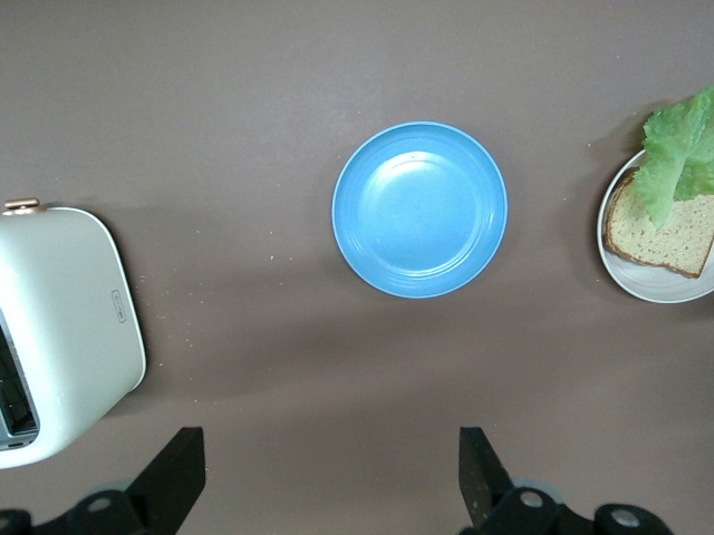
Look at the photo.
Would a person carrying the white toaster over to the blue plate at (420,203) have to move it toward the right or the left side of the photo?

right

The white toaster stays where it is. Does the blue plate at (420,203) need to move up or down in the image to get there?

down

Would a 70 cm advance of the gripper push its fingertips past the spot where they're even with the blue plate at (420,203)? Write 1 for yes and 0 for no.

1

